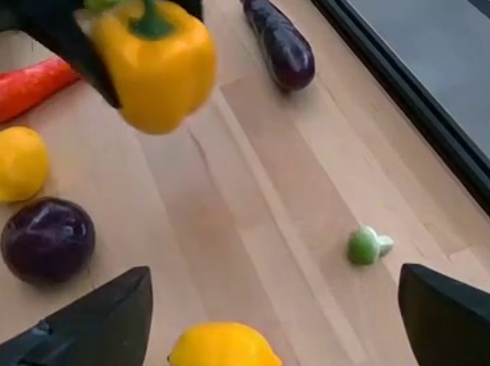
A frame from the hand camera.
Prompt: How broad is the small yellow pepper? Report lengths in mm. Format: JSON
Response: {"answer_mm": 65}

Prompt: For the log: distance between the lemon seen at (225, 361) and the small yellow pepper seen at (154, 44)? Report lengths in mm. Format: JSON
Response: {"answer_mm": 193}

